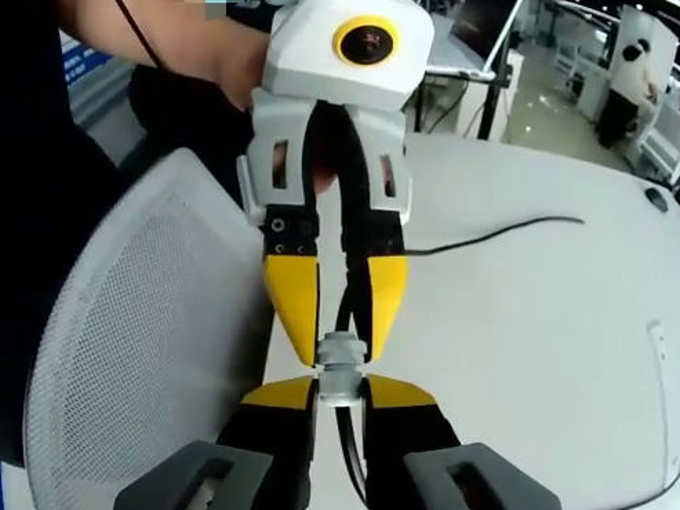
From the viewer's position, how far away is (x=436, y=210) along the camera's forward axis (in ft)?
1.34

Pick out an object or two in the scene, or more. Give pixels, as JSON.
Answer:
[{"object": "black cable", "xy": [353, 452]}, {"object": "mesh chair", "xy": [138, 350]}]

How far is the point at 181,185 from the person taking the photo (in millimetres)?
270

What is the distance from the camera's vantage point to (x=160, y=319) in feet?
0.79

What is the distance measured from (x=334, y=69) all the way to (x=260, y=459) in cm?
13.9

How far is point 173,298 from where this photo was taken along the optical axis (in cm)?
25.8

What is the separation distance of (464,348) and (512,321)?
2.94 inches

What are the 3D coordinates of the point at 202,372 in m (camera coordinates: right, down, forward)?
(-0.142, 0.126, 0.263)

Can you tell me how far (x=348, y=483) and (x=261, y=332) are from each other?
202 millimetres

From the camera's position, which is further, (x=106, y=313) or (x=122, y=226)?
(x=122, y=226)

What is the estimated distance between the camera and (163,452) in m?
0.18

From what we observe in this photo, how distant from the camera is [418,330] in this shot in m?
0.30

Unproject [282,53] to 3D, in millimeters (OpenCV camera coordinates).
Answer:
(-23, -82, 96)

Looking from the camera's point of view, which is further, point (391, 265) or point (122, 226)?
point (122, 226)

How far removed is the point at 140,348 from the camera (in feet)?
0.69

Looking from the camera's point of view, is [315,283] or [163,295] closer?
[315,283]

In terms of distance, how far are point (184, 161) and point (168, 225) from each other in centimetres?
6.9

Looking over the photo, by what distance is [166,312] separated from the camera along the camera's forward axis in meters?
0.25
